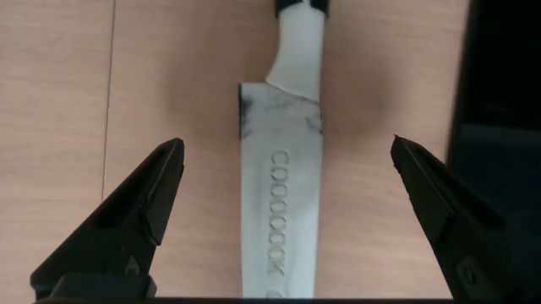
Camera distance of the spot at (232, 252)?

Somewhere near 6.7 inches.

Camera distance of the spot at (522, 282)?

Somewhere near 2.4 inches.

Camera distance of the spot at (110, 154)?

Somewhere near 6.6 inches.

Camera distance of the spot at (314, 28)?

Somewhere near 5.7 inches.

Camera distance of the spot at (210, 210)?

Somewhere near 6.6 inches.

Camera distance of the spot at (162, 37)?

Somewhere near 6.5 inches.

